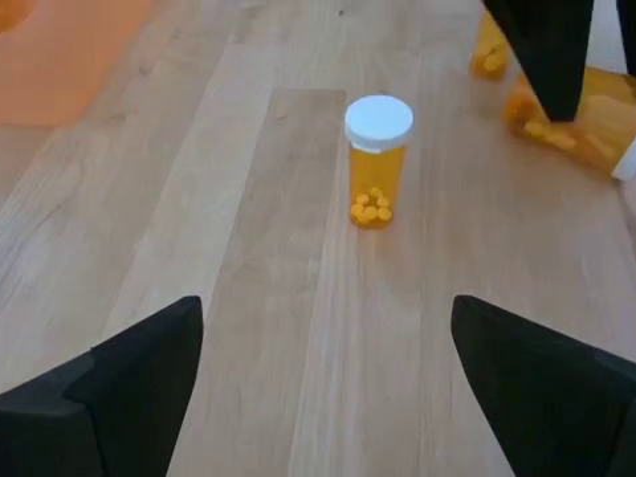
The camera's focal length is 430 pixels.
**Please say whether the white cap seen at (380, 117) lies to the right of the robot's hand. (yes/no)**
Yes

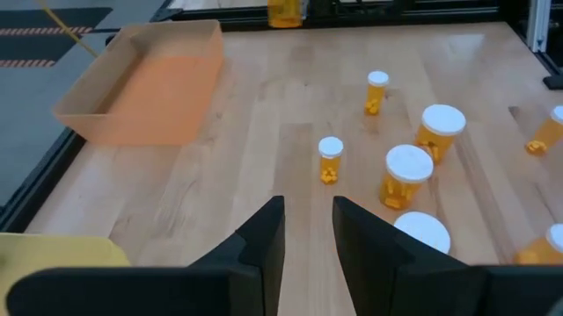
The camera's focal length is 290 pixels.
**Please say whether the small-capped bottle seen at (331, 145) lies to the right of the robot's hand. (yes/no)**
Yes

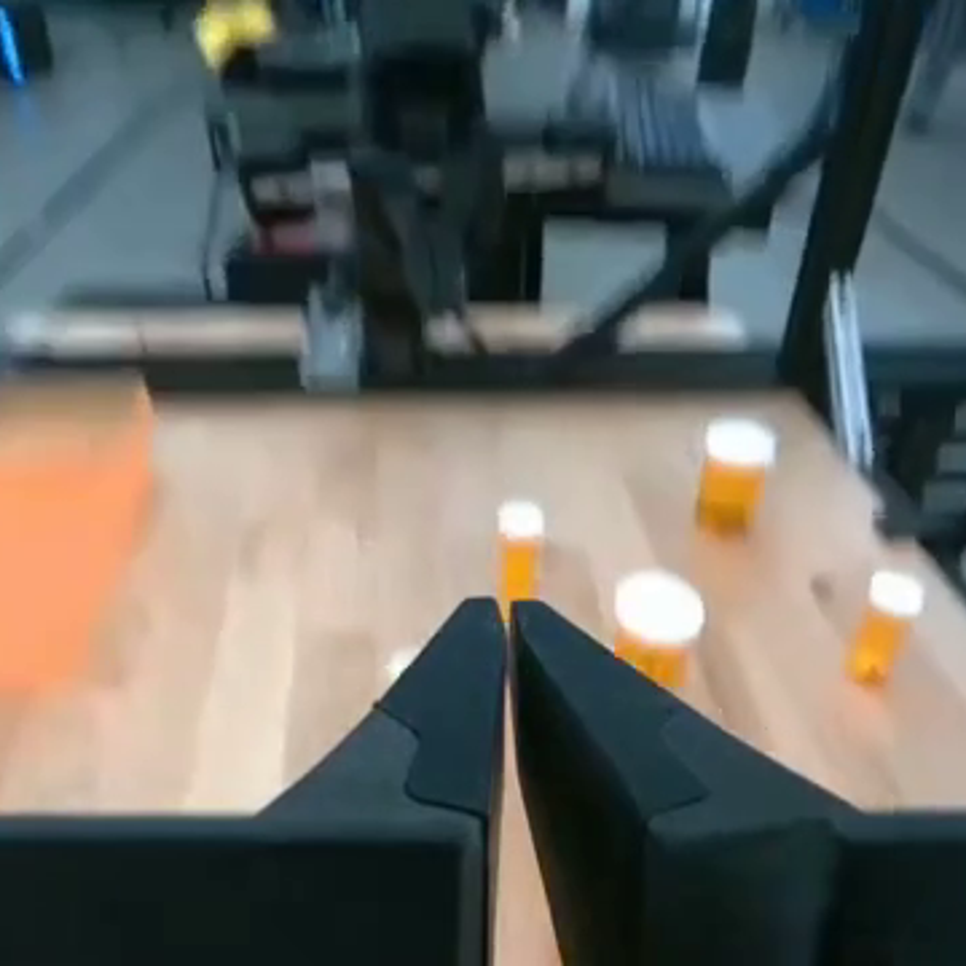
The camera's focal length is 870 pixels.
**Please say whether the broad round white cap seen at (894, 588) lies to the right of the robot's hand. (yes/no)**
Yes

